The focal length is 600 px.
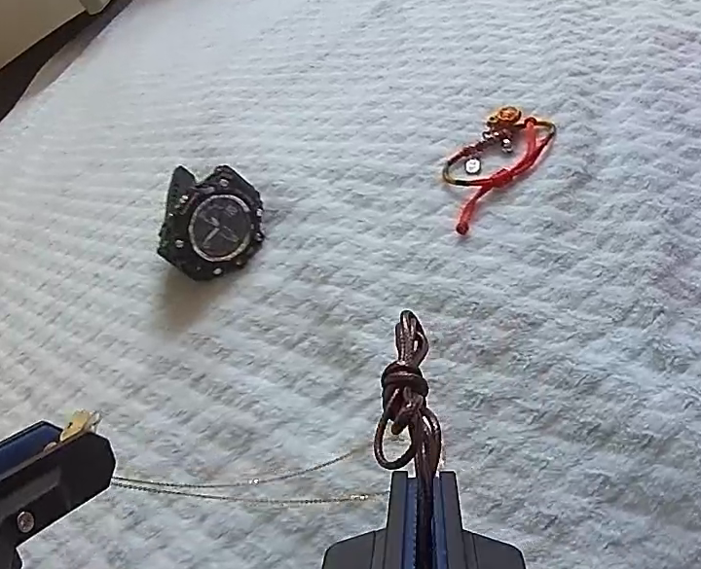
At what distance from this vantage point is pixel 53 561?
0.845 ft

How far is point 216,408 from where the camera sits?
0.280m

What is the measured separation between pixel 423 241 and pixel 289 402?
10.2cm

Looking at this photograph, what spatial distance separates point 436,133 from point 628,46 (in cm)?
15.1

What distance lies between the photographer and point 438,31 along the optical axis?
459mm

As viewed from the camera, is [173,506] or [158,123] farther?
[158,123]

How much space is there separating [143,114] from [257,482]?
47.2cm

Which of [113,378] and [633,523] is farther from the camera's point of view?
[113,378]

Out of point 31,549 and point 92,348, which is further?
point 92,348

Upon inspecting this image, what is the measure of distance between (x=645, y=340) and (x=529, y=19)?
31.9 centimetres

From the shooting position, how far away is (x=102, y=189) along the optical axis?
0.512 metres

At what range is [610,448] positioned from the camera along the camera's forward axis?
193mm

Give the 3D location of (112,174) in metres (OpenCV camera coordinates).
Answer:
(-0.223, -0.106, 0.523)

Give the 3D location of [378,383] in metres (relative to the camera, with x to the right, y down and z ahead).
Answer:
(0.012, 0.042, 0.250)

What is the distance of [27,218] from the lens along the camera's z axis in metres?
0.552

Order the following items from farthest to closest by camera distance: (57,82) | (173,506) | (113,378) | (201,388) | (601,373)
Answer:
(57,82) → (113,378) → (201,388) → (173,506) → (601,373)

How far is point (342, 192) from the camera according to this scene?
35.0 cm

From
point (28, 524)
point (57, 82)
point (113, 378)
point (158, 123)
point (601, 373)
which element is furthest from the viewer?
point (57, 82)

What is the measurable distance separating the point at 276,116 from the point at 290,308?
0.214 metres

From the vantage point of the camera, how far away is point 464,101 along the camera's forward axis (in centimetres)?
37.0

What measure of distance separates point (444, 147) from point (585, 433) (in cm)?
19.8

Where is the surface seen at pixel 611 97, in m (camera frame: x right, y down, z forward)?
(0.153, -0.117, 0.324)

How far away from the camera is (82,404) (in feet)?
1.064
